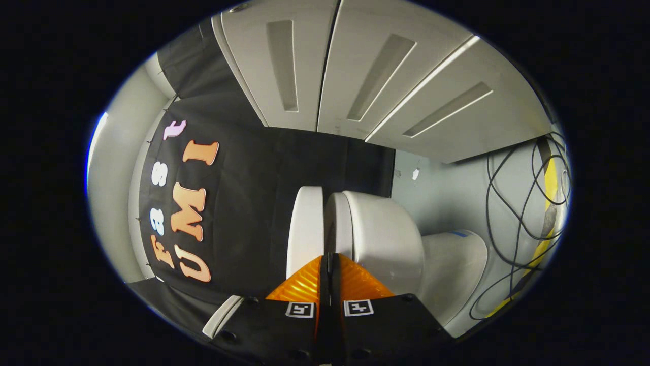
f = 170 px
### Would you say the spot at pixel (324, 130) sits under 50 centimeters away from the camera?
yep

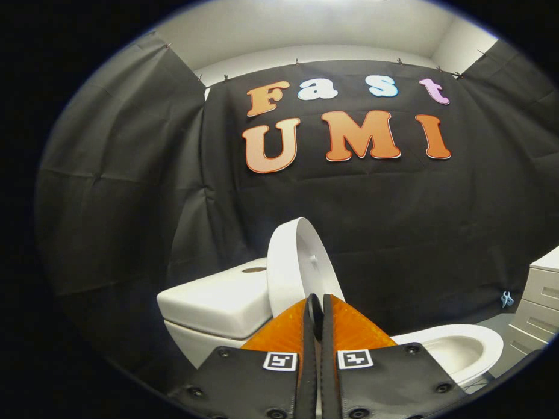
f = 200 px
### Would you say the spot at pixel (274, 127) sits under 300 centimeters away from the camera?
yep

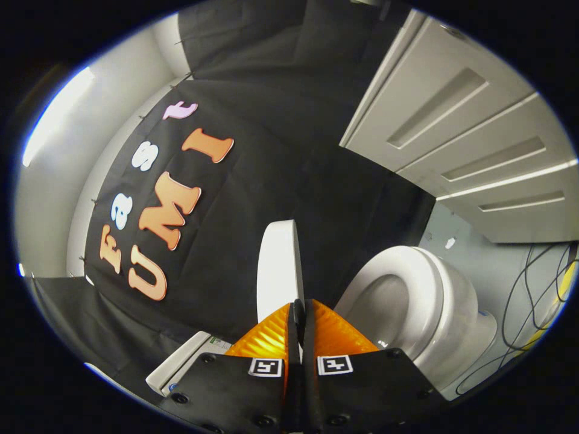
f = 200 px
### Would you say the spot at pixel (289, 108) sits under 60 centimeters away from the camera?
nope

